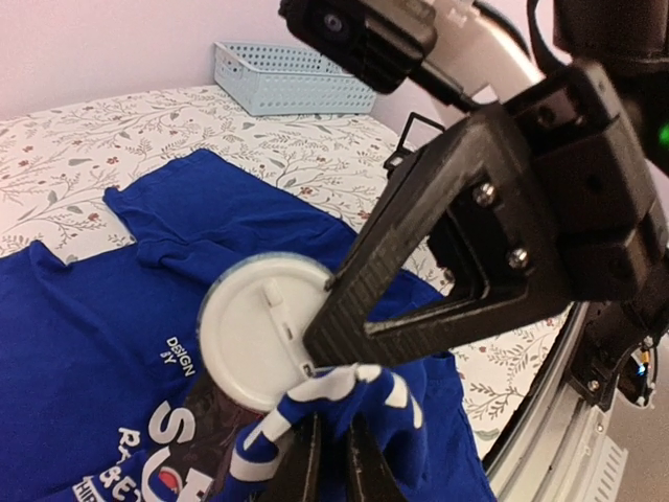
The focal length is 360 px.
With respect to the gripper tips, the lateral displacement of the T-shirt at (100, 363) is 15 cm to the left.
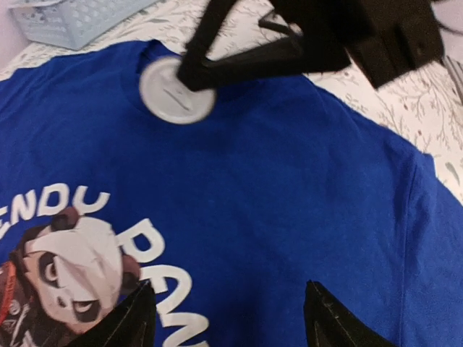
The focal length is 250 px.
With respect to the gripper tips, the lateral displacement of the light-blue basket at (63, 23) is 21 cm to the left.
